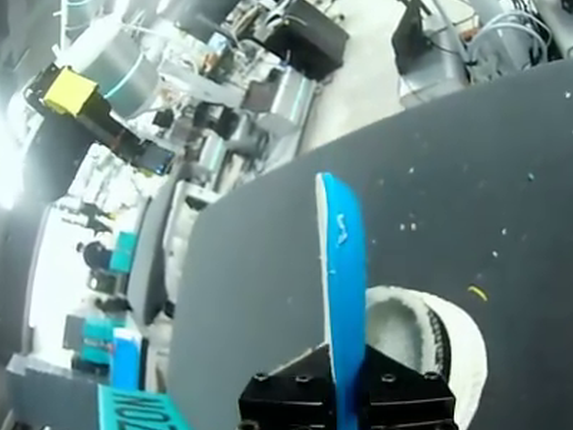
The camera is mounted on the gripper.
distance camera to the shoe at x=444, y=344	0.106 metres
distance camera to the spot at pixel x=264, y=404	0.071 metres
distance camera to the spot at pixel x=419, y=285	0.169 metres
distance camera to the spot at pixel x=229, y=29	1.920 metres
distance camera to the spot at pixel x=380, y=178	0.231 metres
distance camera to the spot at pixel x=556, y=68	0.123 metres
